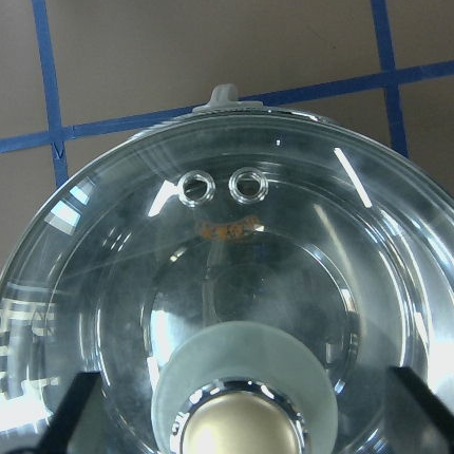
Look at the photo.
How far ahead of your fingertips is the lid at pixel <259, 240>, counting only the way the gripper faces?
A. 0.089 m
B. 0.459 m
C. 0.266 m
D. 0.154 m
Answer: A. 0.089 m
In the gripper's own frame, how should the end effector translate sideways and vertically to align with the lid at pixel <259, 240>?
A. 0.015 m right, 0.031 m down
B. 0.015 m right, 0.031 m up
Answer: B. 0.015 m right, 0.031 m up
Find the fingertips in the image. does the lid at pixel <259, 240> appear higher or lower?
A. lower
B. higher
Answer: B. higher
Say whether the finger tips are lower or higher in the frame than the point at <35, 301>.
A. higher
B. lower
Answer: B. lower
